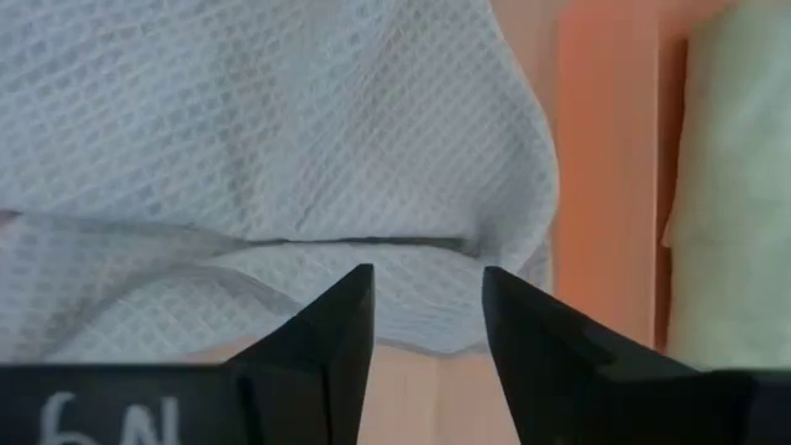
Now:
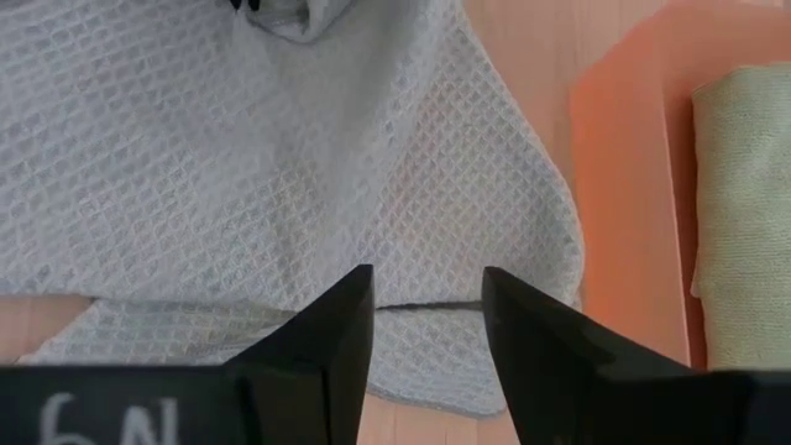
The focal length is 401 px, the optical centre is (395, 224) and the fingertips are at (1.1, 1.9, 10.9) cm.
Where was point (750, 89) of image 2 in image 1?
[753, 26]
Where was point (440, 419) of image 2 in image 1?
[397, 356]
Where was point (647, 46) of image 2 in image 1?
out of view
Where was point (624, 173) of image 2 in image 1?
[607, 107]
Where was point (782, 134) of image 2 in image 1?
[779, 77]
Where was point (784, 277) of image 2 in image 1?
[765, 229]
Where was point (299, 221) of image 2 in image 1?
[254, 141]
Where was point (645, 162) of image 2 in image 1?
[630, 95]
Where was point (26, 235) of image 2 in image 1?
out of view
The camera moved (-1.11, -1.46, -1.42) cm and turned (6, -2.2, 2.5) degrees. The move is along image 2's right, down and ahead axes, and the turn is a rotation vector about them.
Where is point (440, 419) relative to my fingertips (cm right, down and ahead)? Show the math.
In image 1: (397, 356)
Lens distortion: small
With the camera's turn undone = (397, 356) rotated by (-6, 2.2, -2.5) degrees = (420, 404)
Shift in x = 420 − 440 = -20 px
Pixels from centre = 420 − 395 = 25 px
Depth = (focal length × move right − pixels from centre × move ahead) / shift = (401 × (-1.11) − 25 × (-1.42)) / (-20) = (-445.11 − (-35.5)) / (-20) = -409.61 / (-20) = 20.5 cm
Right of the camera = (x − centre x) × depth / focal length = (440 − 395) × 20.5 / 401 = 2.3 cm
Down from the camera = (y − centre y) × depth / focal length = (419 − 224) × 20.5 / 401 = 10.0 cm
Offset = (right, down, depth) − fingertips = (2.3, 10.0, 20.5) − (1.1, 1.9, 10.9) = (1.2, 8.1, 9.6) cm
Would the fingertips close on that exact spot? no
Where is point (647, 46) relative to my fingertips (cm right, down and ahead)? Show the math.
In image 1: out of view, so can't triangulate
Estimated depth ≈ 19.3 cm
Right of the camera ≈ 12.3 cm
Down from the camera ≈ -8.7 cm
Offset = (right, down, depth) − fingertips = (12.3, -8.7, 19.3) − (1.1, 1.9, 10.9) = (11.2, -10.6, 8.4) cm
Would the fingertips close on that exact spot? no
